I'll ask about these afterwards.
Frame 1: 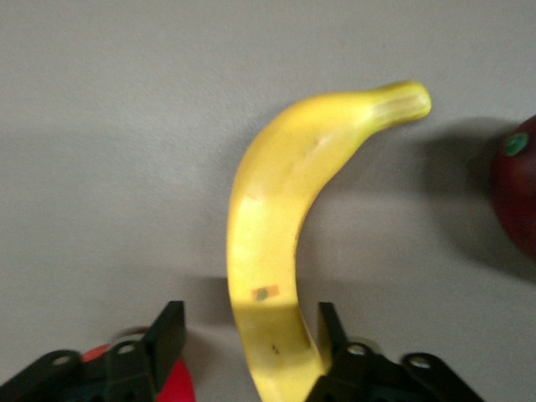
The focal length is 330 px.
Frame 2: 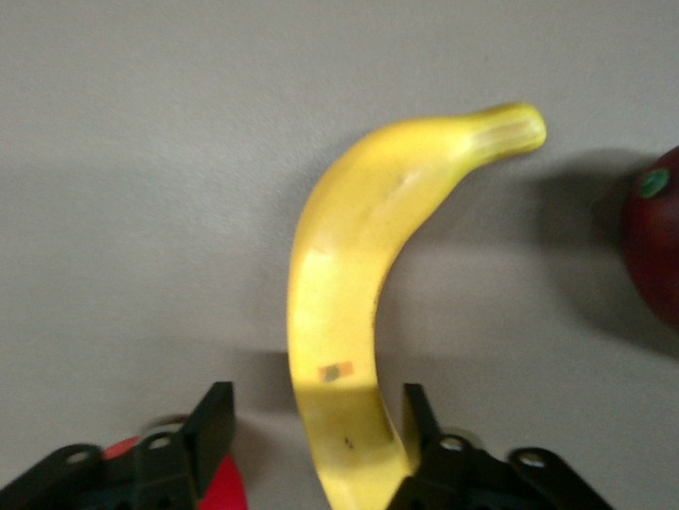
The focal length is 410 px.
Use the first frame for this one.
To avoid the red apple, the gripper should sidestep left.
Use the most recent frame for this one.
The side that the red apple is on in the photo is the right.
